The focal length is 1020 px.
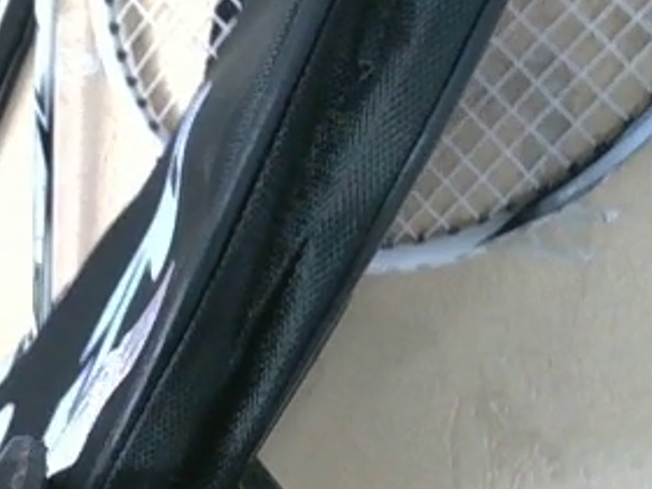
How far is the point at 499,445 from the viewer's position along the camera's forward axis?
311mm

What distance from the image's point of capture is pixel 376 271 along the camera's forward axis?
32.1cm

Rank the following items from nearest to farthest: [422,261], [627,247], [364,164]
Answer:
1. [364,164]
2. [627,247]
3. [422,261]

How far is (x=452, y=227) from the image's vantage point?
311 millimetres

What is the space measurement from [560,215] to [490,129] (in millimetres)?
31

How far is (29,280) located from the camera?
387mm

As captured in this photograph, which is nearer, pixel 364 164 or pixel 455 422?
pixel 364 164

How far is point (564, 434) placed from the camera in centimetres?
30.2

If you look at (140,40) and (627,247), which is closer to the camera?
(627,247)

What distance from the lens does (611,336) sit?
294 mm

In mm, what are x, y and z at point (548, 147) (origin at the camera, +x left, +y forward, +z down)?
(-59, 295, -25)

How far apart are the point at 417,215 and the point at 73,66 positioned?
143 mm

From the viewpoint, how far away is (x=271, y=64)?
11.3 cm

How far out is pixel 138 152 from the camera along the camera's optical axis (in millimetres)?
360

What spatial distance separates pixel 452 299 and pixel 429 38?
206mm

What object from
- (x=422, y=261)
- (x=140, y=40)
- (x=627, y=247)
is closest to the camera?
(x=627, y=247)

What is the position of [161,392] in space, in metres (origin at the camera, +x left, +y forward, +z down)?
(0.019, 0.115, 0.017)

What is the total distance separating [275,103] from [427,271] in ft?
0.685

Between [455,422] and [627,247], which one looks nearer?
[627,247]

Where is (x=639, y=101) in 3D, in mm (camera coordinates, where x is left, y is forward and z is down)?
(-79, 283, -36)

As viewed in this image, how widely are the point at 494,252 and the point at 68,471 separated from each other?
205 millimetres

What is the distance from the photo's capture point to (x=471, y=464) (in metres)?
0.316

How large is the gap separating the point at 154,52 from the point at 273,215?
0.251 metres
